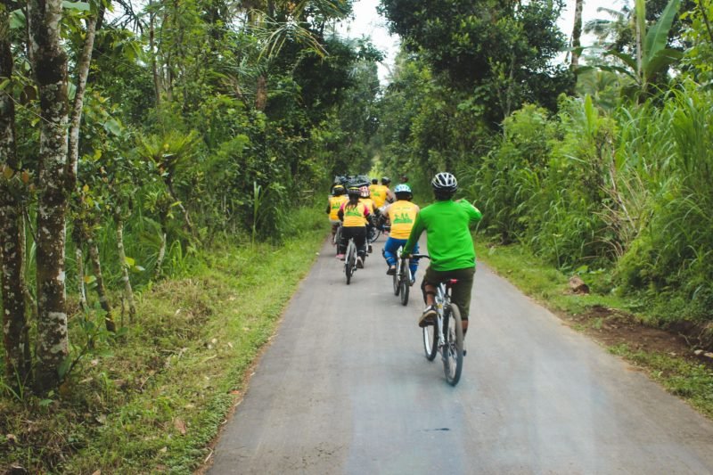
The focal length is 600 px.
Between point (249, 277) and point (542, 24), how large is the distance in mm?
12582

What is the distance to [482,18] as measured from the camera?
17.9 metres

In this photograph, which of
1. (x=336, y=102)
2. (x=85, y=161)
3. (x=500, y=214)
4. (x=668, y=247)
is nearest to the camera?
(x=85, y=161)

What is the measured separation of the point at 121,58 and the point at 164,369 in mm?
3152

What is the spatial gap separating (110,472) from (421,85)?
2064 centimetres

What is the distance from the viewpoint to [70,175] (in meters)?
4.51

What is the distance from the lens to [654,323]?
727 cm

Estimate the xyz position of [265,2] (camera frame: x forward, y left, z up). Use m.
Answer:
(15.40, 2.35, 6.05)

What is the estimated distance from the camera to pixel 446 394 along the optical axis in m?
5.25

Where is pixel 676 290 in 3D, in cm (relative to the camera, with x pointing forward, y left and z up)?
(768, -410, -67)

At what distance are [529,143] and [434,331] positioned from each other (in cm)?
965

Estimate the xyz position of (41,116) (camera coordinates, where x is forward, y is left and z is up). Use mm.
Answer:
(4195, 2207, 849)

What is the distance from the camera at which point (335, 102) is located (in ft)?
70.0

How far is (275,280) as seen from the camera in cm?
1059

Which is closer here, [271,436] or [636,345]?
[271,436]

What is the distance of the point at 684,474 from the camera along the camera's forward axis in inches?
148

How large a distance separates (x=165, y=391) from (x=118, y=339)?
1.43m

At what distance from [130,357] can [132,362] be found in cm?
11

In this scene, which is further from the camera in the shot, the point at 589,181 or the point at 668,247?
the point at 589,181

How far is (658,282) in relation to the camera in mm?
8109

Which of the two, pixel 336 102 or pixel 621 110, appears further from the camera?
pixel 336 102

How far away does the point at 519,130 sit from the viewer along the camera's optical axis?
14.7 meters

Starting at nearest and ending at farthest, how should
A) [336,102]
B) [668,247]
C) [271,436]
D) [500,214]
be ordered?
[271,436], [668,247], [500,214], [336,102]
